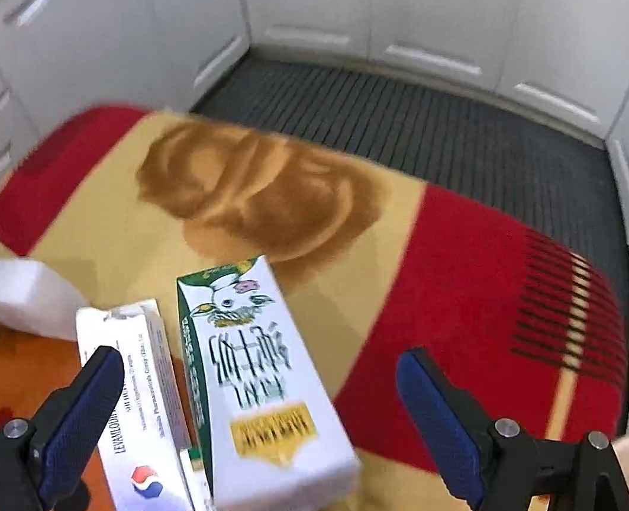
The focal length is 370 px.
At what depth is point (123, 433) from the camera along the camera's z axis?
0.490ft

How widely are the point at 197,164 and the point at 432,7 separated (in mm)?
1045

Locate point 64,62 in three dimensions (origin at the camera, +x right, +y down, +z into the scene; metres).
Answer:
(-0.506, -0.413, 0.552)

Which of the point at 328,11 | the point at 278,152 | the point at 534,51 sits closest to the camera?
the point at 278,152

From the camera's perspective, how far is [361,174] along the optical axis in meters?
0.256

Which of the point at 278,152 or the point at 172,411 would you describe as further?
the point at 278,152

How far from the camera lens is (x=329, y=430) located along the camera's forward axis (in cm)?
10.8

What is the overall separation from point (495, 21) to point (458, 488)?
1207mm

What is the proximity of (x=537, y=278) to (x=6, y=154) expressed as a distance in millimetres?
825

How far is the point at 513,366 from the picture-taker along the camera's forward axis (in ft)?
0.601

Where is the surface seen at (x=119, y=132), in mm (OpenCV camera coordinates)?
(-183, -119, 300)

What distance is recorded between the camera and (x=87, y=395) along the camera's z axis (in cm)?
7.7

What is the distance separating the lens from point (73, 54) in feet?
1.859

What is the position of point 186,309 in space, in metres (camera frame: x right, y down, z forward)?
(-0.057, 0.025, 0.157)

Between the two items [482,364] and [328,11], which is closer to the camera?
[482,364]

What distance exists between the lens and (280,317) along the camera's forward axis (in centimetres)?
14.9

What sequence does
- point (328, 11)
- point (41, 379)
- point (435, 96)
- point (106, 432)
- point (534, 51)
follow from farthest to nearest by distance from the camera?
point (435, 96)
point (328, 11)
point (534, 51)
point (41, 379)
point (106, 432)

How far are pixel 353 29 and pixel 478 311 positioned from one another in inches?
46.57

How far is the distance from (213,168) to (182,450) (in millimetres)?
201

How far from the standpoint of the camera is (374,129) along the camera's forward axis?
1042 millimetres

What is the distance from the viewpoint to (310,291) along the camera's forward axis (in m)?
0.212

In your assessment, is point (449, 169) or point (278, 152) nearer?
point (278, 152)

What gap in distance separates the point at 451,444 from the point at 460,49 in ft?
4.055
